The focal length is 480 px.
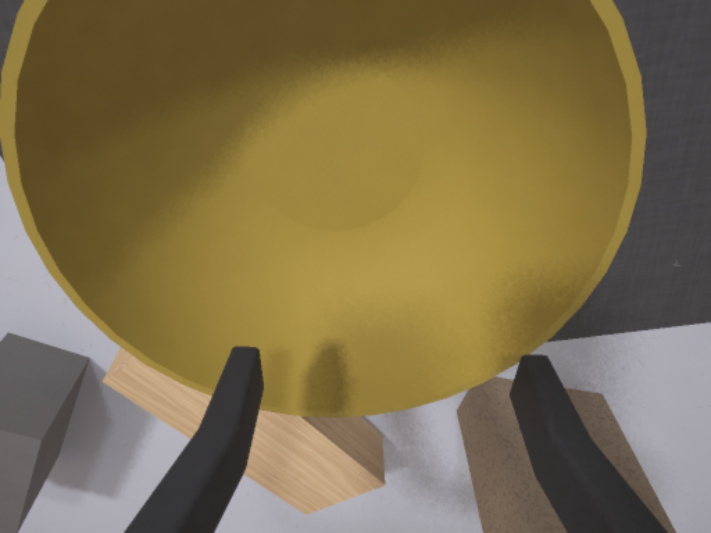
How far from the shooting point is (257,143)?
0.510ft

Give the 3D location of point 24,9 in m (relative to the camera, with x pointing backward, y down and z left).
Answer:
(-0.090, -0.048, 0.062)

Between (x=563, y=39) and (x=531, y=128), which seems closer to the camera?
(x=563, y=39)

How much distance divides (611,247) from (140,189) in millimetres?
134

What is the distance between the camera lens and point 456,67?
5.40 inches

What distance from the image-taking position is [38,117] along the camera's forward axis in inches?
4.26

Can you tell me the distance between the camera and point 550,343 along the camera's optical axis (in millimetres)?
221

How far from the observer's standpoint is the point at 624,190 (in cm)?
11.5

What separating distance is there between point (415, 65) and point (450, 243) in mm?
60

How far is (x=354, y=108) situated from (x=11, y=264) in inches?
5.92

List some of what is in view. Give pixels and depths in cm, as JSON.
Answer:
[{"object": "box", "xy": [510, 465], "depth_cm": 19.3}, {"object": "bowl", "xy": [325, 182], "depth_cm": 16.4}, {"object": "block", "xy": [31, 419], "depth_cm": 19.1}]

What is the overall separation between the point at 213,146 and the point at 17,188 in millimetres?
58

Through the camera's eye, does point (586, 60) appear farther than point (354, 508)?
No

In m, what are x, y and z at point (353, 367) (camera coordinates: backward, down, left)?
(-0.171, 0.036, 0.001)

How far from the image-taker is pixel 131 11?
0.110 metres

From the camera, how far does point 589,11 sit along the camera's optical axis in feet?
0.306

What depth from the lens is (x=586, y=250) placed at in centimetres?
13.1
